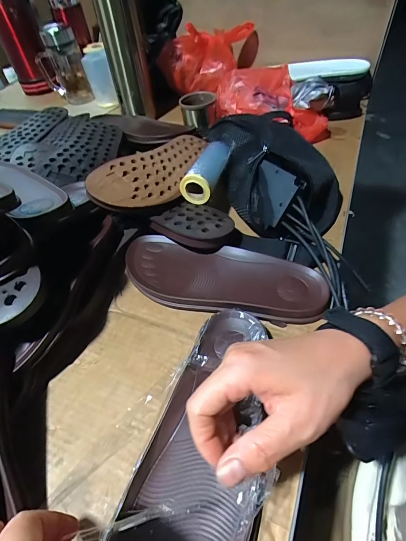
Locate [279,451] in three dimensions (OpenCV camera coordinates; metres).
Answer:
(0.044, 0.103, 0.178)

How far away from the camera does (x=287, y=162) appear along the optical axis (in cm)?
40.0

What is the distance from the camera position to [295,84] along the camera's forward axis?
59.4cm

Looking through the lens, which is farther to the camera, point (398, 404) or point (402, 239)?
point (402, 239)

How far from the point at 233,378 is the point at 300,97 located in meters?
0.582

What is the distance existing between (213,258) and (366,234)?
126.3 cm

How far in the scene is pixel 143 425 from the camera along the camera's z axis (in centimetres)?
28.5

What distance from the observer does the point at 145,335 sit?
34.6 centimetres

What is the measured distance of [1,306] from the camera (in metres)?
0.273

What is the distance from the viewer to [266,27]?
661 mm

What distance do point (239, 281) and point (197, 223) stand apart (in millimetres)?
94

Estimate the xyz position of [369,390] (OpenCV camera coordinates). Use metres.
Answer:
(0.116, 0.084, 0.218)

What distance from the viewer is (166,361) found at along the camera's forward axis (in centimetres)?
32.3

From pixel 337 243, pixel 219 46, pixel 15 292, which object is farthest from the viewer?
pixel 219 46

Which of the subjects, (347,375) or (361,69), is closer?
(347,375)

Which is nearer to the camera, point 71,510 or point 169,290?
point 71,510

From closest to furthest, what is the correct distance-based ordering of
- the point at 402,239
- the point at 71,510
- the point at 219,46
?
the point at 71,510
the point at 219,46
the point at 402,239

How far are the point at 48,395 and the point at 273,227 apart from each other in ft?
1.025

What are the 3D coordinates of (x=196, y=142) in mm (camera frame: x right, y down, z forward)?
(-11, -216, 529)

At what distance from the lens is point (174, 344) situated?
335 millimetres

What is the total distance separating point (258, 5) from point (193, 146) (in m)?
0.326

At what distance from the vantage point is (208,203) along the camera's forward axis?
0.443m
